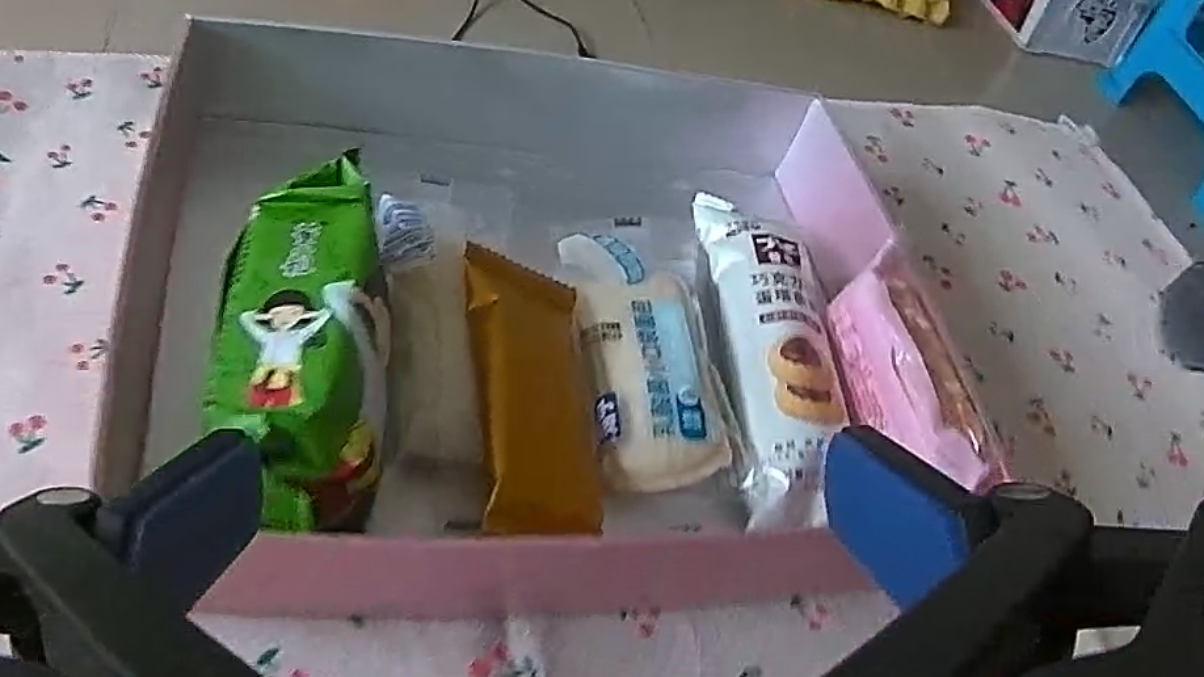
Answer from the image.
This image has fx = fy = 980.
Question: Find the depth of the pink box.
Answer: approx. 0.376 metres

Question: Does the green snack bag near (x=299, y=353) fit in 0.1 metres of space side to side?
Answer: yes

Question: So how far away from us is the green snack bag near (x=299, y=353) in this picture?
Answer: approx. 0.221 metres

